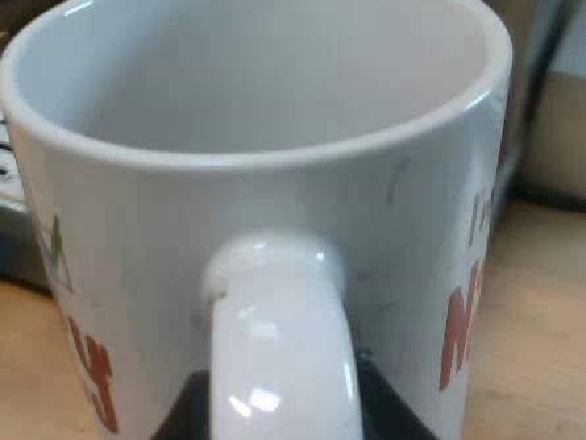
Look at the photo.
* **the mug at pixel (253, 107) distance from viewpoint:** 17cm
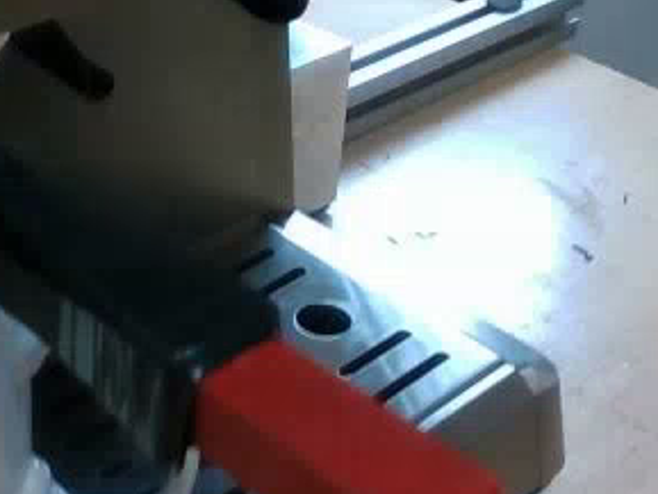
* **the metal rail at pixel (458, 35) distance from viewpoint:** 73cm
